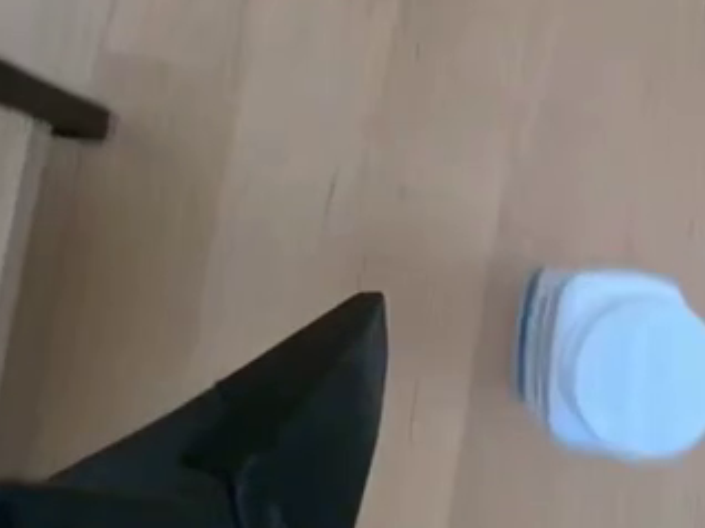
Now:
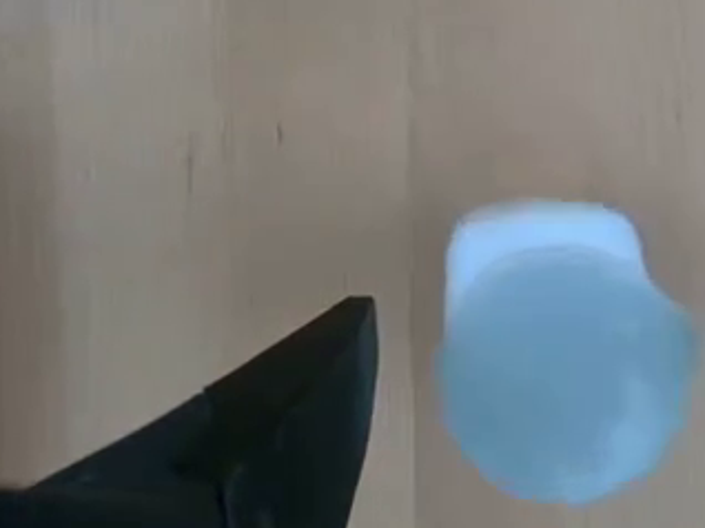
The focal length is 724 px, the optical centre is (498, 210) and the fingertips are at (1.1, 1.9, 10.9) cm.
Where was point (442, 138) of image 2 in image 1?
[526, 212]
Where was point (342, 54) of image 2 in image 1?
[462, 134]
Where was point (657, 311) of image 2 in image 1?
[693, 345]
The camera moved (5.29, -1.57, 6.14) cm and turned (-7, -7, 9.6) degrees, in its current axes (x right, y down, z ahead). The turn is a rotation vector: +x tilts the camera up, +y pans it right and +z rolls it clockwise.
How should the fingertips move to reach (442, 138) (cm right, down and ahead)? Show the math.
Match in image 1: (526, 212)
Lens distortion: small
With the camera's turn undone = (526, 212) rotated by (7, 7, -9.6) degrees = (608, 111)
Disparity in x = 608 - 442 = 166 px
Pixels from centre = 608 - 498 = 110 px
Depth = (focal length × move right - pixels from centre × move ahead) / disparity = (724 × 5.29 - 110 × 6.14) / 166 = (3829.96 - 675.4) / 166 = 3154.56 / 166 = 19.0 cm
Right of the camera = (x - centre x) × depth / focal length = (442 - 498) × 19.0 / 724 = -1.5 cm
Down from the camera = (y - centre y) × depth / focal length = (138 - 210) × 19.0 / 724 = -1.9 cm
From the fingertips = (right, down, depth) - fingertips = (-1.5, -1.9, 19.0) - (1.1, 1.9, 10.9) = (-2.6, -3.8, 8.1) cm
Is that point where the fingertips would close? no
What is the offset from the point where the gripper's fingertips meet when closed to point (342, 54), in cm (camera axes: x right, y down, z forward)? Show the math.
Match in image 1: (462, 134)
Lens distortion: small
With the camera's turn undone = (462, 134) rotated by (7, 7, -9.6) degrees = (530, 43)
Disparity in x = 530 - 342 = 188 px
Pixels from centre = 530 - 498 = 32 px
Depth = (focal length × move right - pixels from centre × move ahead) / disparity = (724 × 5.29 - 32 × 6.14) / 188 = (3829.96 - 196.48) / 188 = 3633.48 / 188 = 19.3 cm
Right of the camera = (x - centre x) × depth / focal length = (342 - 498) × 19.3 / 724 = -4.2 cm
Down from the camera = (y - centre y) × depth / focal length = (54 - 210) × 19.3 / 724 = -4.2 cm
From the fingertips = (right, down, depth) - fingertips = (-4.2, -4.2, 19.3) - (1.1, 1.9, 10.9) = (-5.3, -6.1, 8.4) cm
Is that point where the fingertips would close? no
